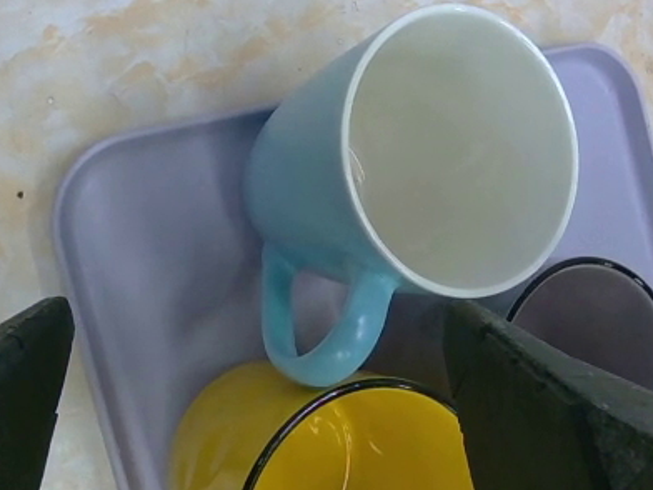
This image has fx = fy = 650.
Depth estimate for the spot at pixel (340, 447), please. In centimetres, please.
About 26.1 cm.
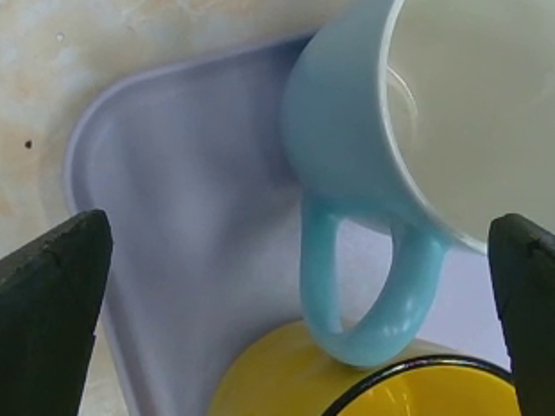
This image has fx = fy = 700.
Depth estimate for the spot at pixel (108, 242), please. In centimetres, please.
About 15.5 cm.
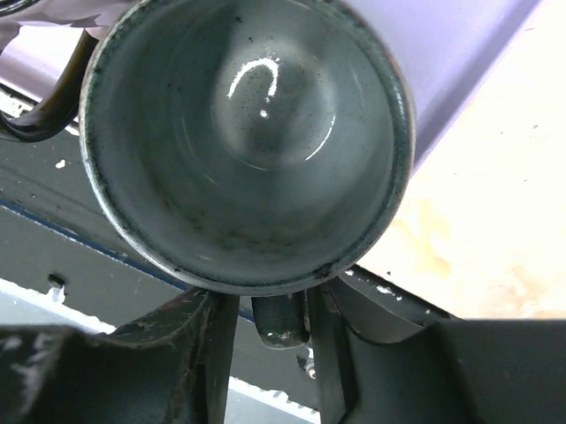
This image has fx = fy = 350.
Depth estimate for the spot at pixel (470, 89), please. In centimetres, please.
About 15.1 cm.
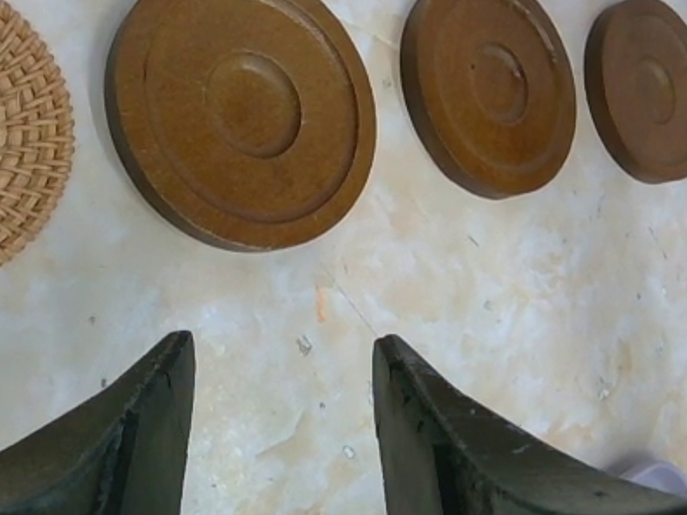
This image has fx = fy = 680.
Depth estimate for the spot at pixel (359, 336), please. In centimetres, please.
About 27.8 cm.
